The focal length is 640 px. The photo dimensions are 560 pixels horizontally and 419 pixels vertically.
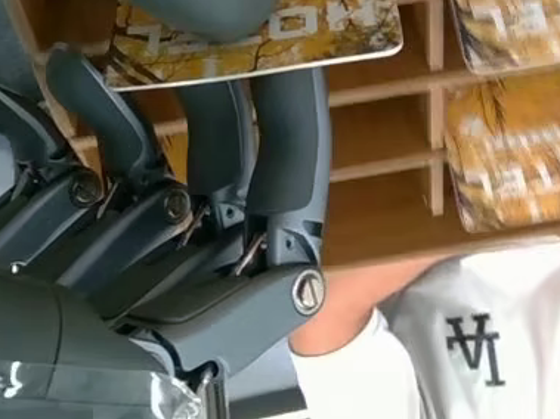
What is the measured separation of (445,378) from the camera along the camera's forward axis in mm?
693

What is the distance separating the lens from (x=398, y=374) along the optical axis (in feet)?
2.10

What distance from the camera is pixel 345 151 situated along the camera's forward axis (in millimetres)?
183

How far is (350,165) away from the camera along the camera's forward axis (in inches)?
7.18

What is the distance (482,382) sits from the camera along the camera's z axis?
0.69m

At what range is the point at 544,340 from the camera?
704 mm

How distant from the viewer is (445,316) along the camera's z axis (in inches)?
28.00

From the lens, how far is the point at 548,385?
27.22 inches
